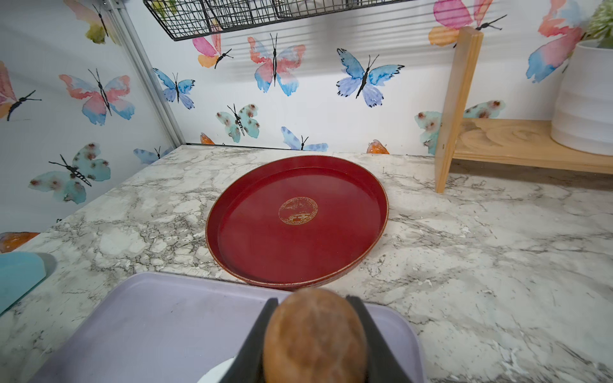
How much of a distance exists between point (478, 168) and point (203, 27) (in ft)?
2.084

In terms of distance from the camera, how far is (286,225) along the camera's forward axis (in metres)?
0.359

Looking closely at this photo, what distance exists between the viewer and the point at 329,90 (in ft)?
1.661

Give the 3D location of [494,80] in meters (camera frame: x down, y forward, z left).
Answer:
(-0.191, 0.398, -0.346)

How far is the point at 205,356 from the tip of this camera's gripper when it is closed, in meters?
0.202

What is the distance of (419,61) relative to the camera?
422mm

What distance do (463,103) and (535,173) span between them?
0.774ft

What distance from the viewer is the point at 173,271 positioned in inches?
12.55

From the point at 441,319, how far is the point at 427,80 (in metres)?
0.406

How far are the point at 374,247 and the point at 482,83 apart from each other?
0.369m

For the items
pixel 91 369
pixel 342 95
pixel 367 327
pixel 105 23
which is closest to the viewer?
pixel 367 327

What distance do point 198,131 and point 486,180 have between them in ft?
2.557

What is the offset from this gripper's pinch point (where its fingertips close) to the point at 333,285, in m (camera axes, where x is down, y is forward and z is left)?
(0.062, 0.176, -0.032)

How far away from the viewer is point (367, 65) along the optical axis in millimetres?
456

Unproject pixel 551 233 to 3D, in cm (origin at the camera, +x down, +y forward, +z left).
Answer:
(5.5, 29.2, -33.3)

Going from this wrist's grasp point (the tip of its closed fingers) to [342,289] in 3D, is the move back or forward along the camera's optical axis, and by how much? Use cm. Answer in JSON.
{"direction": "forward", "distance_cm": 17.1}

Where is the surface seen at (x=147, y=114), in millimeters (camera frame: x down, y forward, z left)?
(-218, 654, 493)

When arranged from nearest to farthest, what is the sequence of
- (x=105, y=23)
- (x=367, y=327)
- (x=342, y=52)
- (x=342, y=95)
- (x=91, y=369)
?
1. (x=367, y=327)
2. (x=91, y=369)
3. (x=342, y=52)
4. (x=342, y=95)
5. (x=105, y=23)

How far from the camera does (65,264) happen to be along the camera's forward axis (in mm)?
354

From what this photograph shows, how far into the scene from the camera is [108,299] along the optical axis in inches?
11.20

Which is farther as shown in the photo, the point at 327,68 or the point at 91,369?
the point at 327,68

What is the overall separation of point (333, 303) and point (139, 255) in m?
0.406

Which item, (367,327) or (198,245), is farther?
(198,245)

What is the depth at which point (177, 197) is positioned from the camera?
47.3 cm

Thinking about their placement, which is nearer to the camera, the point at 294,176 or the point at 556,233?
the point at 556,233

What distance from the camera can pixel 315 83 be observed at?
1.672 feet

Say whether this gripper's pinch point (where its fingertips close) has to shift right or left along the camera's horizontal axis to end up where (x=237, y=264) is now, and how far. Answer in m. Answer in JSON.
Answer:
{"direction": "left", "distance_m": 0.103}
